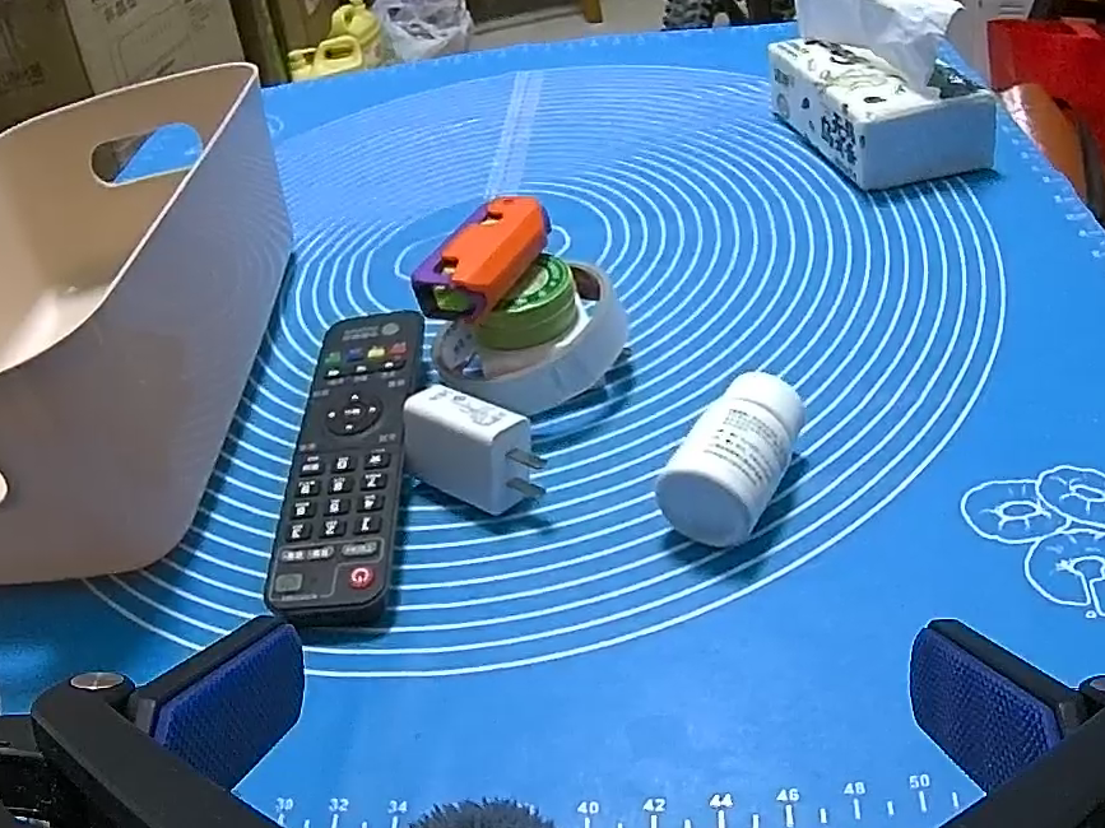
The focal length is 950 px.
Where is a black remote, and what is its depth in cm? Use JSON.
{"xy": [347, 463], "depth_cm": 36.8}
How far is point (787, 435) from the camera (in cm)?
34.5
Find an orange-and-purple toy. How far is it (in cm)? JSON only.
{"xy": [486, 252], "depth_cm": 38.7}
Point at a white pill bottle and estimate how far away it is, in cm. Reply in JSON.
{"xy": [736, 454], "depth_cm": 32.4}
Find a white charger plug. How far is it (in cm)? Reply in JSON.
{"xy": [465, 450], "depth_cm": 35.2}
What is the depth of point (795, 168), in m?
0.56
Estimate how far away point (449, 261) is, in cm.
39.1
